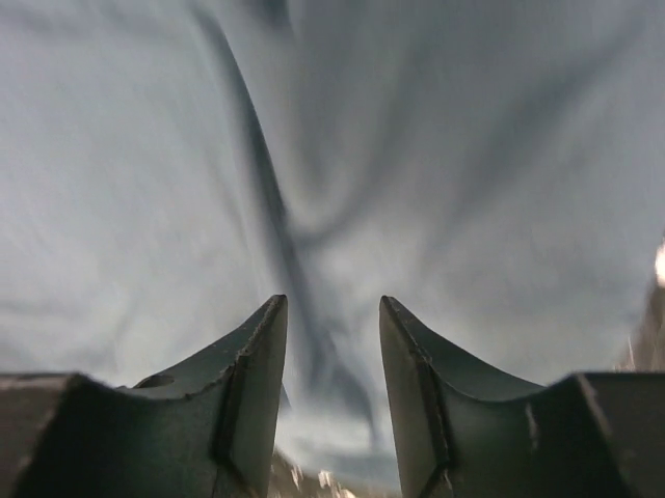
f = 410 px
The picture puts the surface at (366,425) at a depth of 0.28 m.
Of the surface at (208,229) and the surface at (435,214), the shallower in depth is the surface at (435,214).
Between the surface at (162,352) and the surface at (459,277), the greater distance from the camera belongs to the surface at (162,352).
